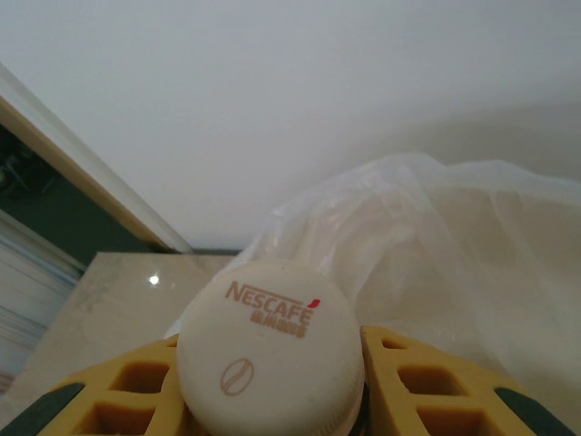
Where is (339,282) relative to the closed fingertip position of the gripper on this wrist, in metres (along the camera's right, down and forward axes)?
(0.033, 0.010, 0.144)

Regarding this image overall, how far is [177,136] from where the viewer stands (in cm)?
46.0

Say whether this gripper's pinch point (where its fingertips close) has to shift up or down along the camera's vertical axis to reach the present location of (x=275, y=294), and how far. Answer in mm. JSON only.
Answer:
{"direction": "up", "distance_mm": 19}

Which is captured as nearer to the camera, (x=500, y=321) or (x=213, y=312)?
(x=213, y=312)

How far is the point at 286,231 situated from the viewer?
0.209 m

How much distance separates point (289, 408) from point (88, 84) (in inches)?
19.14

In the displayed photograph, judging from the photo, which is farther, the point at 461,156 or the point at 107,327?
the point at 107,327

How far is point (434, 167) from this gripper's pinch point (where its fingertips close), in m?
0.136

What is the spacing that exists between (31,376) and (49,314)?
160mm

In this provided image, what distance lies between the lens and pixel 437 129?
1.102 feet

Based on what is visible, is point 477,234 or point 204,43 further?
point 204,43

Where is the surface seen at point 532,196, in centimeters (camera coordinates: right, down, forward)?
(11.2, -0.9, 16.2)

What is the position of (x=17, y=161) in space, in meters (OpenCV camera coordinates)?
(-2.642, -0.532, 3.459)

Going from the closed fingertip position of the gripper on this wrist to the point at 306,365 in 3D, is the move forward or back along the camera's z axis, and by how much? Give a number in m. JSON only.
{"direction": "back", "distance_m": 0.035}

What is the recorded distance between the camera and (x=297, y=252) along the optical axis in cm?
21.8

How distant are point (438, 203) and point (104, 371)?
0.173 m

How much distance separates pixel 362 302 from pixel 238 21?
25.4 cm

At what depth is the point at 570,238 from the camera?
162 millimetres

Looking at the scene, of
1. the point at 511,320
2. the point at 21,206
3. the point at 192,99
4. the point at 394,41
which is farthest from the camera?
the point at 21,206

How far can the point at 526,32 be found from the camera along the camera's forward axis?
0.818 ft

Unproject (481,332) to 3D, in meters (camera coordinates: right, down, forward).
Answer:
(0.142, 0.086, 0.262)

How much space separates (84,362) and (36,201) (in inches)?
128.50

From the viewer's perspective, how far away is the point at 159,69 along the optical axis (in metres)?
0.377

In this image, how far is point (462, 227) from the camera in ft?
0.642

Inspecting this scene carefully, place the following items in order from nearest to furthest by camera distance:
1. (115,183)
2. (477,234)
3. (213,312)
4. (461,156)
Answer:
1. (213,312)
2. (477,234)
3. (461,156)
4. (115,183)

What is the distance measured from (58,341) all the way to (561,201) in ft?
2.684

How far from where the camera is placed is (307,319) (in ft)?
0.211
